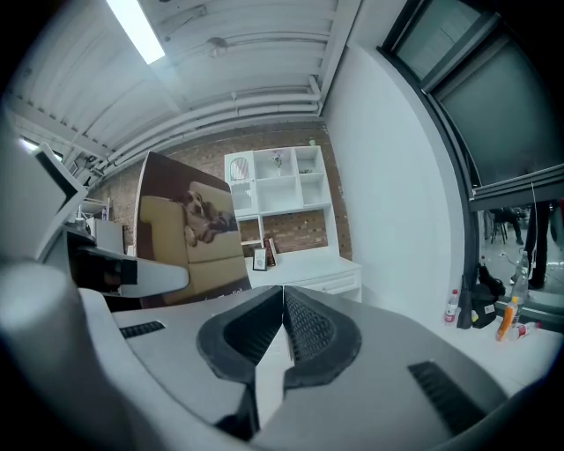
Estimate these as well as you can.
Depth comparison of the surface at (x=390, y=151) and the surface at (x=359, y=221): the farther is the surface at (x=359, y=221).
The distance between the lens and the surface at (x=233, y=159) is 1.2 m.
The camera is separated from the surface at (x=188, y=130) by 1.4 m.
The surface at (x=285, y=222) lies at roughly 1.5 m from the camera.
